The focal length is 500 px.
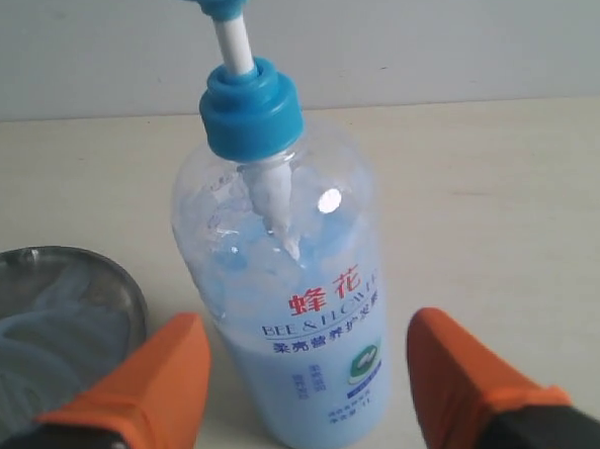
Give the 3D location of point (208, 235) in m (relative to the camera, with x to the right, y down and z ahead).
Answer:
(-0.034, 0.004, 0.187)

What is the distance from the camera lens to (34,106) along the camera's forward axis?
59.9cm

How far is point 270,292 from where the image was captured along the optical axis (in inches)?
7.36

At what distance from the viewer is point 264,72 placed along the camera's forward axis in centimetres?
16.7

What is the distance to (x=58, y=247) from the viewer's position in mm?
413

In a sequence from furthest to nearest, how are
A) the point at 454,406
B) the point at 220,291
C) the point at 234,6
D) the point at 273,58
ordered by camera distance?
the point at 273,58, the point at 220,291, the point at 234,6, the point at 454,406

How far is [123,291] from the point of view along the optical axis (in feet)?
1.259

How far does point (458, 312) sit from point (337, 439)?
0.119 m

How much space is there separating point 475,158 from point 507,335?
361mm

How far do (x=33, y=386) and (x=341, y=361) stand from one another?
0.517 feet

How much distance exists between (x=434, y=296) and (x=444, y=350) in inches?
10.39

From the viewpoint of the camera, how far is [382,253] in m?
0.382

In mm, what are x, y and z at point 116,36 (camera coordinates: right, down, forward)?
(-189, -194, 514)

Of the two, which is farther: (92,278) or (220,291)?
(92,278)

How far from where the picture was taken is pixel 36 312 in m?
0.388

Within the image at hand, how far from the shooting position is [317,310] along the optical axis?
19.5 cm

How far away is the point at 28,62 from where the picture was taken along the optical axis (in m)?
0.553

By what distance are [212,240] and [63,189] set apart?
37.5 cm

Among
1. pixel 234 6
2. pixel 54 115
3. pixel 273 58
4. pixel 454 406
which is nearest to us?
pixel 454 406

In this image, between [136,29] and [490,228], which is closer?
[490,228]

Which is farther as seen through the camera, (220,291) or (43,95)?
(43,95)

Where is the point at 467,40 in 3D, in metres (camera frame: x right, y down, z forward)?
(0.155, -0.169, 0.457)

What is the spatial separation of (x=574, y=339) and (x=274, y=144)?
0.245 metres
